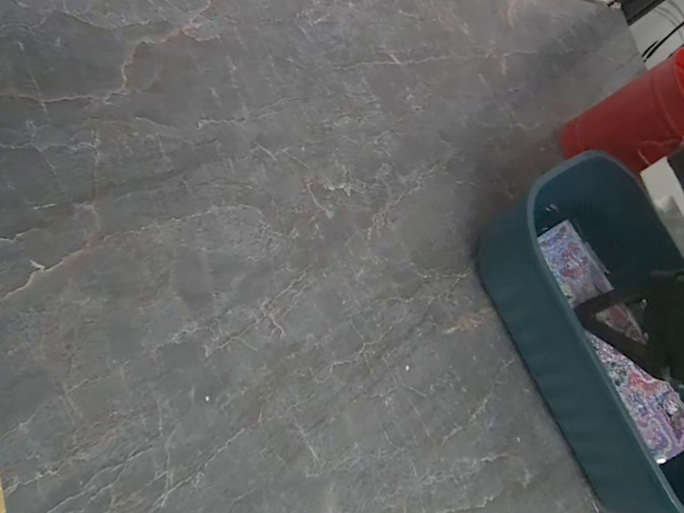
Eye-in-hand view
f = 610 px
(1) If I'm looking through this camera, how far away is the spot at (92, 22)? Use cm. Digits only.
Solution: 35.6
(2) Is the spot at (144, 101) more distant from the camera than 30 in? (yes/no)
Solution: no
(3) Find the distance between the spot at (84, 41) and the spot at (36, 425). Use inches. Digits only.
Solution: 8.1
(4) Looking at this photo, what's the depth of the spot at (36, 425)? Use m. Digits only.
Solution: 0.279
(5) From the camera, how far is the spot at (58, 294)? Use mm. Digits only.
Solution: 301
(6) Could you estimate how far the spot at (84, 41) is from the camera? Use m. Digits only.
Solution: 0.350
